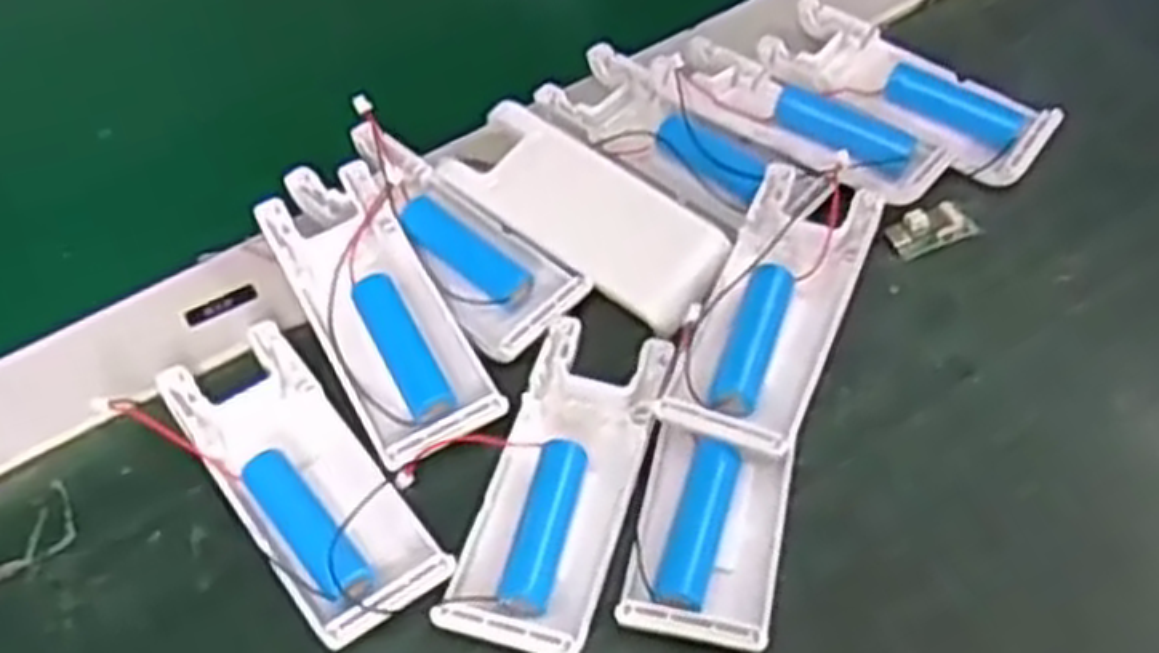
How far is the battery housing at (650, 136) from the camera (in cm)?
42.9
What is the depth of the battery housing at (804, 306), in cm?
37.2
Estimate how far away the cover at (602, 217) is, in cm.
40.4
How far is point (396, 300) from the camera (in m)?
0.37
